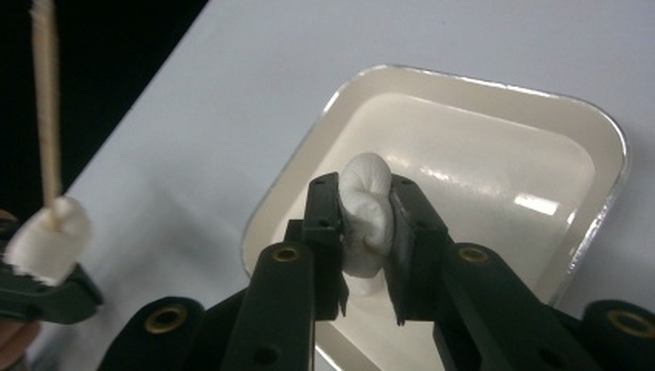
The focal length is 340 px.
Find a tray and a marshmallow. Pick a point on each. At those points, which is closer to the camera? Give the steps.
Tray: pixel (510, 152), depth ≈ 16.2 cm
Marshmallow: pixel (365, 176), depth ≈ 9.9 cm
Depths: 9.9 < 16.2
Answer: marshmallow
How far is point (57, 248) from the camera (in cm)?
12.9
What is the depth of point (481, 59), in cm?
19.5
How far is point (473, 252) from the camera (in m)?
0.073
